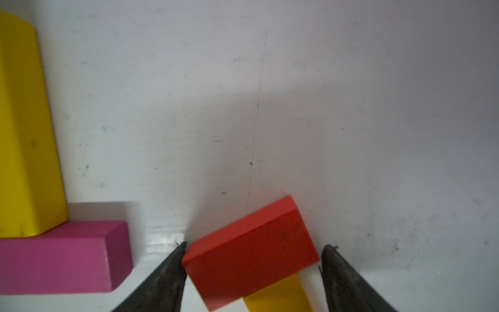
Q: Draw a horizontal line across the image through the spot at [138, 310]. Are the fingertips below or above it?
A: Above
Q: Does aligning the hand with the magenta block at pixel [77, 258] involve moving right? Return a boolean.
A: False
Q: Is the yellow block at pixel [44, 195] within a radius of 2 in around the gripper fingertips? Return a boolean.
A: False
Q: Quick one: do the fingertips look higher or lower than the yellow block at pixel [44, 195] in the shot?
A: Lower
